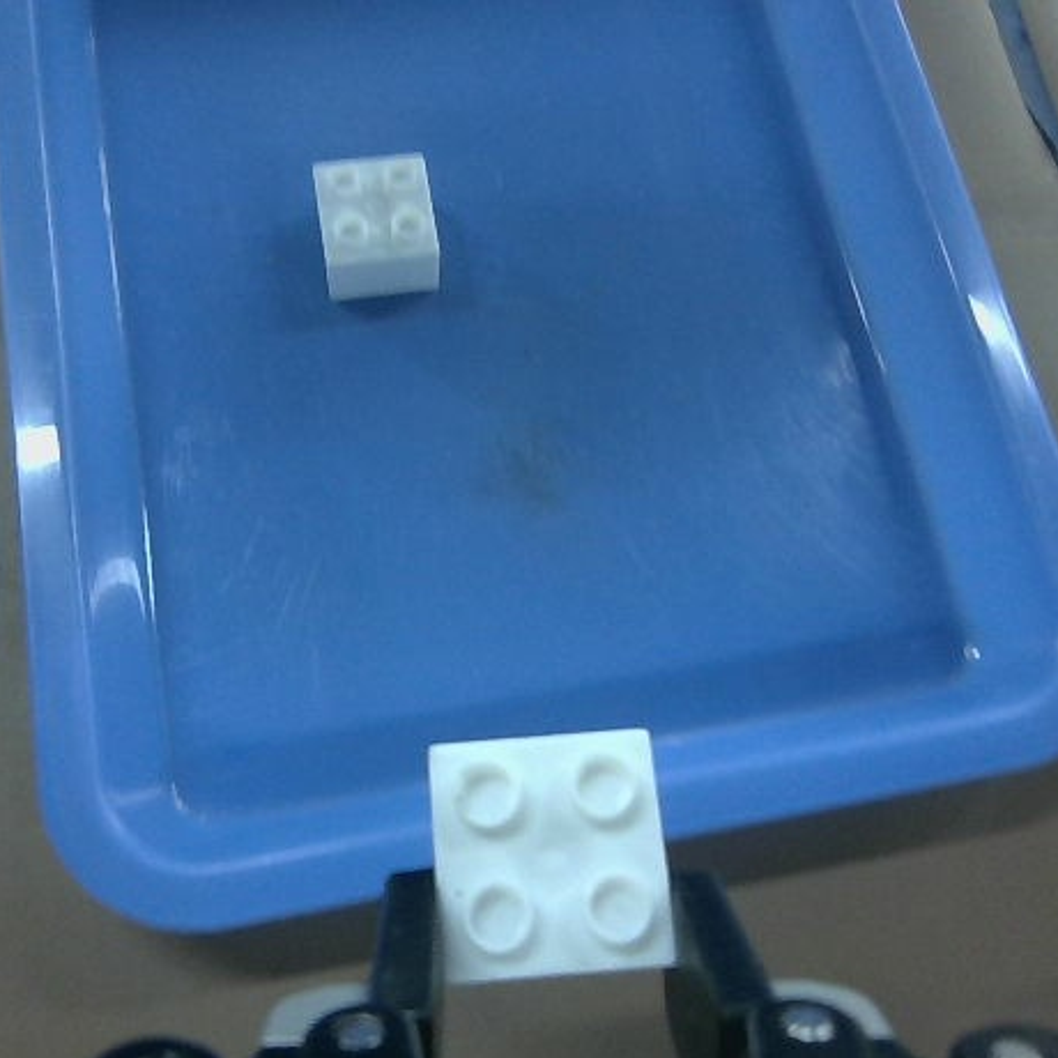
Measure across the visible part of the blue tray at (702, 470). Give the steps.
Actual size: about 26.0 cm
Edges: (19, 470), (1035, 395)
Apparent size = sqrt((1035 - 19)^2 + (470 - 395)^2) = 1019 px
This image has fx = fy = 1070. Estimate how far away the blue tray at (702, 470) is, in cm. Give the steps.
Depth = focal length * actual size / apparent size = 1070 * 26.0 / 1019 = 27.3 cm
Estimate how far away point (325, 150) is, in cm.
32.6
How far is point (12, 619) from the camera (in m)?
0.279
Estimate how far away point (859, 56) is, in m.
0.316
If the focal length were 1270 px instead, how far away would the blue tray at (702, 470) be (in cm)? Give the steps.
Depth = focal length * actual size / apparent size = 1270 * 26.0 / 1019 = 32.4 cm
